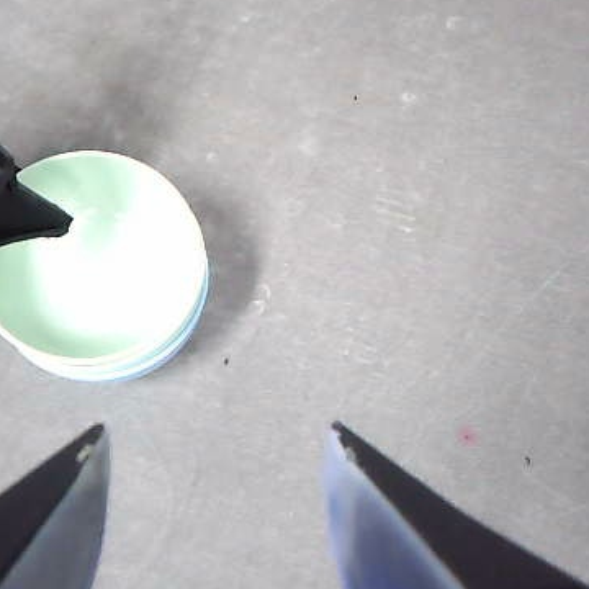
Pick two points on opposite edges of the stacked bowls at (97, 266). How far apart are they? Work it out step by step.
Real size ≈ 13.8 cm
Edges: (39, 366), (154, 170)
Size in the image = √((154 − 39)² + (366 − 170)²) = 227 px
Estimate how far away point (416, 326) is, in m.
0.49
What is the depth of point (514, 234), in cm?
51.1
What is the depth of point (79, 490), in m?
0.10
